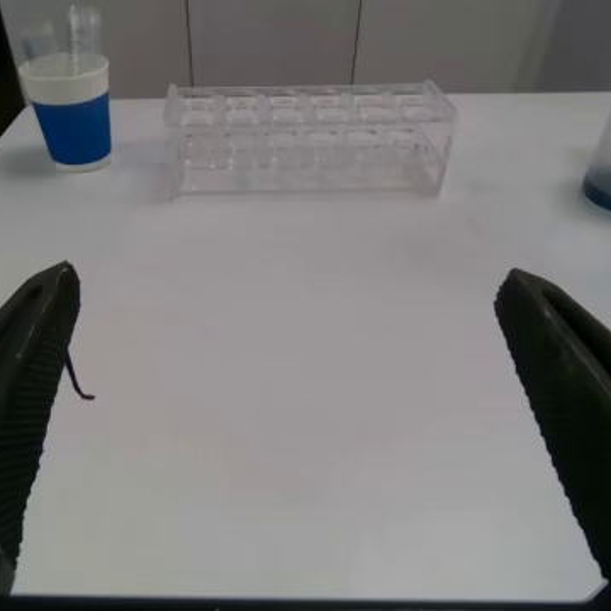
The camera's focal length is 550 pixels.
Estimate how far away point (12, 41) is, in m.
1.162
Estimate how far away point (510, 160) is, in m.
0.529
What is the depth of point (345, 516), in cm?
26.0
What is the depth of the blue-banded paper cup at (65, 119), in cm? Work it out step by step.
Physical span ≈ 10.1 cm
Opposite edges: (63, 54), (68, 170)
Span in pixels = √((68 - 63)² + (170 - 54)²) = 116 px
Depth = focal length · physical span / span in pixels = 550 · 10.1 / 116 = 47.9 cm
